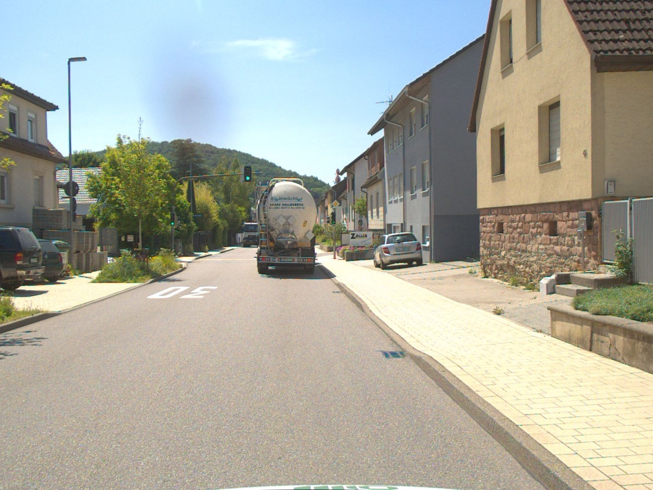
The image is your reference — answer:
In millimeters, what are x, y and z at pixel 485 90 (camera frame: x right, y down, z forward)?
(4850, -4486, 20248)

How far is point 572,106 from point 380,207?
99.4 ft

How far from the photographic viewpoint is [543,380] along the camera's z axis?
662cm

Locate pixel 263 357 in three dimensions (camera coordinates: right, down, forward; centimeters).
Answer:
(-85, 143, 879)

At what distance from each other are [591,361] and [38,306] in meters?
12.5

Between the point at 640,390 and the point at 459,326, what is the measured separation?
16.0 feet

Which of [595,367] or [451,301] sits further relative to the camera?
[451,301]

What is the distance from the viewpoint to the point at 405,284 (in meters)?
19.6

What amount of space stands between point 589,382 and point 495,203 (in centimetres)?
1359

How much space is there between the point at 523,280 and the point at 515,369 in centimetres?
1069

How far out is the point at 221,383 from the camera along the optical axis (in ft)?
23.2

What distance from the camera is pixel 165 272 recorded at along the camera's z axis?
26.8m

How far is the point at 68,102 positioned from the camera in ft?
84.1

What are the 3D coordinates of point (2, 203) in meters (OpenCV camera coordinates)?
(-13.59, -1.65, 27.28)

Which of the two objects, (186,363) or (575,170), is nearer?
(186,363)

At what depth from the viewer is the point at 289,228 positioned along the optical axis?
2654 cm

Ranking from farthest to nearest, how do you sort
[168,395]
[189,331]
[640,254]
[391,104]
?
[391,104]
[640,254]
[189,331]
[168,395]

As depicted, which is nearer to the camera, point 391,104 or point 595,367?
point 595,367

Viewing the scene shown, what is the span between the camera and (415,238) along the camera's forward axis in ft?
89.9

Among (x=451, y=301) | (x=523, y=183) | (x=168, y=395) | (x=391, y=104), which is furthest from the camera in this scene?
(x=391, y=104)

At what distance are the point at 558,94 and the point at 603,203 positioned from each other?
293 cm

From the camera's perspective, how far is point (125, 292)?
19.3 meters

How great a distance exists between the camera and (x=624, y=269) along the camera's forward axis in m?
12.0
